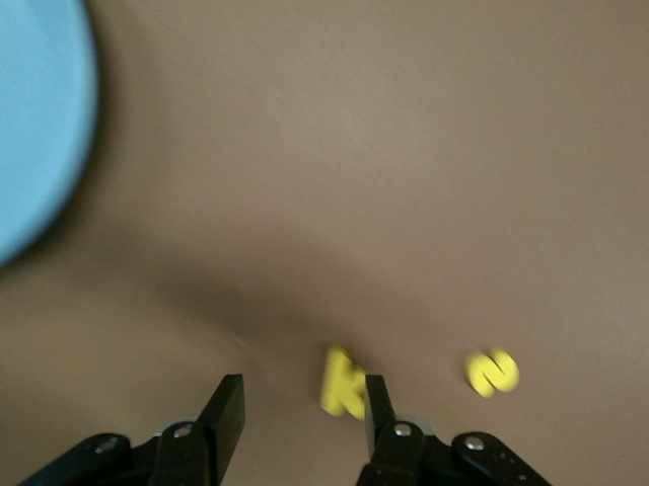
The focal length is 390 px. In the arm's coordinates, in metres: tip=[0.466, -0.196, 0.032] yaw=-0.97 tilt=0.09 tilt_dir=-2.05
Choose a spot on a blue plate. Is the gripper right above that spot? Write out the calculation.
Blue plate: pixel (48, 61)
Where the gripper would land: (304, 351)
Offset right in the picture ≈ -0.109 m
Offset up in the picture ≈ 0.145 m
Picture right, in the arm's axes = (cos(yaw), sin(yaw)) = (cos(-0.97), sin(-0.97)) = (0.565, -0.825)
Picture up, in the arm's axes = (-sin(yaw), cos(yaw)) = (0.825, 0.565)
Move = offset right * picture right + offset up * picture up = -0.109 * (0.565, -0.825) + 0.145 * (0.825, 0.565) = (0.058, 0.172) m
Target = tip + move = (0.466, -0.196) + (0.058, 0.172) = (0.524, -0.024) m
Length of the move = sqrt(0.058^2 + 0.172^2) = 0.182 m
Lined up (within 0.02 m)? 0.182 >= 0.02, so no
